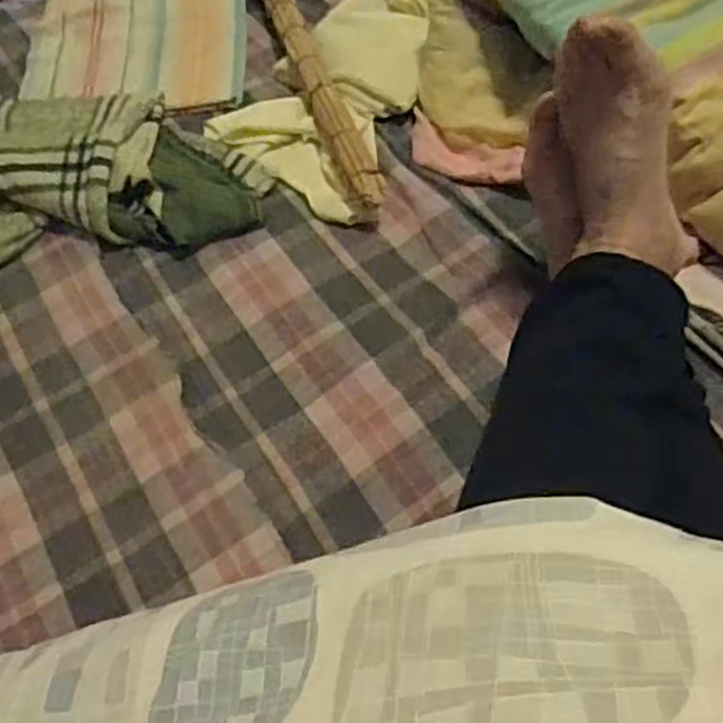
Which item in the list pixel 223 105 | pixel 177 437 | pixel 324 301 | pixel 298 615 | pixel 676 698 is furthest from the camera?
pixel 223 105

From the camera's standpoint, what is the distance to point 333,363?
68.0 centimetres

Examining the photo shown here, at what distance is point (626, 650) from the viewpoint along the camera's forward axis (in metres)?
0.364

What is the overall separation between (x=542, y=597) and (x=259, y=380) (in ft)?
1.157

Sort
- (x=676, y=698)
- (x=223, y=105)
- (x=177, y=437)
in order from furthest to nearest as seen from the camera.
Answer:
(x=223, y=105) → (x=177, y=437) → (x=676, y=698)

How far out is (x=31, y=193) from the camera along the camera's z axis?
0.783 metres

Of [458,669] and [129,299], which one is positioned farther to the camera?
[129,299]

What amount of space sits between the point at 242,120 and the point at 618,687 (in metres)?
0.685

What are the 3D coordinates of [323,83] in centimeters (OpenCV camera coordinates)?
(-4.0, -28.8, 83.9)

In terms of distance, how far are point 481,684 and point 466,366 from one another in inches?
13.74

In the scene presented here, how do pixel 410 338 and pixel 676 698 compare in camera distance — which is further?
pixel 410 338

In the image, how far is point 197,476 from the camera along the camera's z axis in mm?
629

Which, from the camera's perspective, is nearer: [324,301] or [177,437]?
[177,437]

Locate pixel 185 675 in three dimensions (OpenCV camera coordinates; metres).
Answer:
(-0.094, 0.167, 0.423)

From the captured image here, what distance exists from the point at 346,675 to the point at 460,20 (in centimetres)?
66.1

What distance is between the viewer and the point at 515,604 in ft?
1.255

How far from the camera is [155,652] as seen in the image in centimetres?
44.4

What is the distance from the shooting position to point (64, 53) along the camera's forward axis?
928 millimetres

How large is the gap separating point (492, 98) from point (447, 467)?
0.401m

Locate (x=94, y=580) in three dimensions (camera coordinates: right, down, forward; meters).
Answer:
(-0.198, 0.163, 0.590)

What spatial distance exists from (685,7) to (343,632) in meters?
0.619

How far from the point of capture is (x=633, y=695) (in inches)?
13.54

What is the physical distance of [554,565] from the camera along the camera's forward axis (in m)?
0.403
